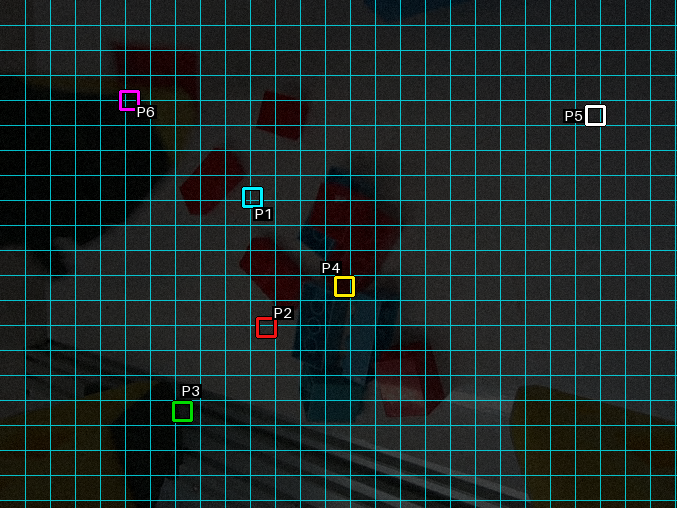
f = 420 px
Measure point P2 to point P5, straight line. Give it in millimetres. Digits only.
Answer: 295
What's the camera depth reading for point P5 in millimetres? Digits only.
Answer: 232
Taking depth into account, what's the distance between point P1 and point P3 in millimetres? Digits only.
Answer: 259
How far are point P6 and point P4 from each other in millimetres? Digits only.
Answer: 184
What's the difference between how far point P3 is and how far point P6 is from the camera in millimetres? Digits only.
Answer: 285
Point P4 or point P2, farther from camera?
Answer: point P2
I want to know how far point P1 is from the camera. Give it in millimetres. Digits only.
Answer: 380
